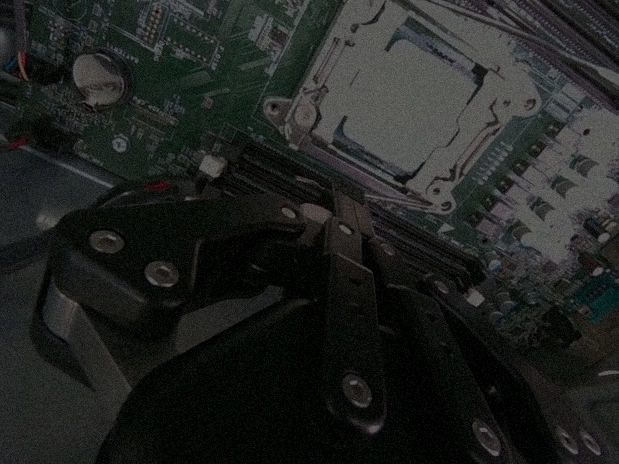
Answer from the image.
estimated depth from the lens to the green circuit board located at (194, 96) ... 16.0 centimetres
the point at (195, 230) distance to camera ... 8.9 centimetres
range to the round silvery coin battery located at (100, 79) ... 15.0 centimetres
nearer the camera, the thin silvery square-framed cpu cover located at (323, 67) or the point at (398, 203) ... The thin silvery square-framed cpu cover located at (323, 67)
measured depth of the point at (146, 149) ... 17.1 centimetres
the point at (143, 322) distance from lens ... 6.9 centimetres
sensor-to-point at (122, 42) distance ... 14.9 centimetres
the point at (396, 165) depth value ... 16.9 centimetres
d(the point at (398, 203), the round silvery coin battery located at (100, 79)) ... 13.9 centimetres
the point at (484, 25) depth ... 14.5 centimetres
